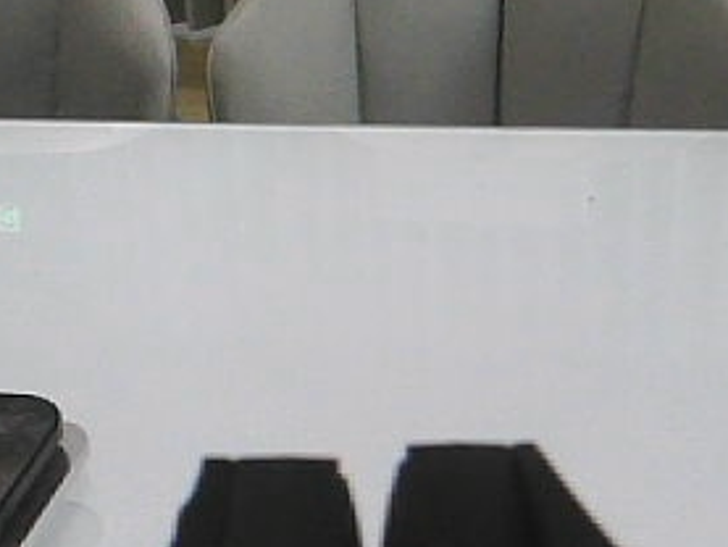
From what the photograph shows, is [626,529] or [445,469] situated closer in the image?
[445,469]

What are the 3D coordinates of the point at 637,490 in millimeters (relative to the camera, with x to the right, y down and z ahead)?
(100, 79, 483)

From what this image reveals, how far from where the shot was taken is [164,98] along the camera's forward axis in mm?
1094

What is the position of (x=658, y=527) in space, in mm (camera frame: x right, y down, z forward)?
(103, 88, 462)

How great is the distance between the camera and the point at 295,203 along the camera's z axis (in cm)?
76.1

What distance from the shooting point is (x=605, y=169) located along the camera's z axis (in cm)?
79.7

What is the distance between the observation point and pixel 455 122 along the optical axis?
1168mm

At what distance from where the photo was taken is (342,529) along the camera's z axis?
116mm

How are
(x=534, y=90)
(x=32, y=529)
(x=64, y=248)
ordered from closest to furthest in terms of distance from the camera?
(x=32, y=529) < (x=64, y=248) < (x=534, y=90)

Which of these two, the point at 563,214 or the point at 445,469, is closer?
the point at 445,469

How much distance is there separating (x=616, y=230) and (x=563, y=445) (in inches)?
8.89

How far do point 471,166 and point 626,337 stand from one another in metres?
0.243

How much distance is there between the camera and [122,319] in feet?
2.040

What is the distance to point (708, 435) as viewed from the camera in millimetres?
515

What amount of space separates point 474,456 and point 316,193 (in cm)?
64.8

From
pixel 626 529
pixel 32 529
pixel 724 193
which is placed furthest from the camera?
pixel 724 193

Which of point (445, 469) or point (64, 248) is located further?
point (64, 248)

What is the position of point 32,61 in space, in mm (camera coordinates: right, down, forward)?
(-306, -195, 1182)

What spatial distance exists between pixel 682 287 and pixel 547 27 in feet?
1.779

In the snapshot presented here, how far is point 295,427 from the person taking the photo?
52.8cm

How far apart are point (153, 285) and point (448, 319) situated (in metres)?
0.155

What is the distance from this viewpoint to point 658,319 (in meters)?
0.611

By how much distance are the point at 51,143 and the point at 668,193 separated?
41.2cm
